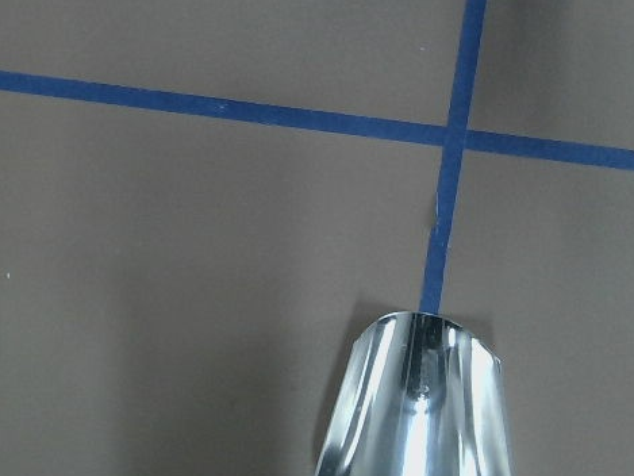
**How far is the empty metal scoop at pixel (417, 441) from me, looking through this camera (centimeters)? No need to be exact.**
The empty metal scoop at pixel (417, 441) sits about 30 centimeters away.

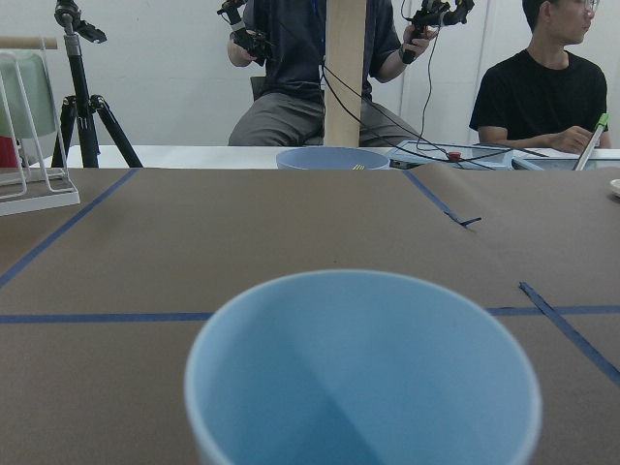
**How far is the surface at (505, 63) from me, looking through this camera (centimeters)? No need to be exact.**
The surface at (505, 63) sits about 161 centimeters away.

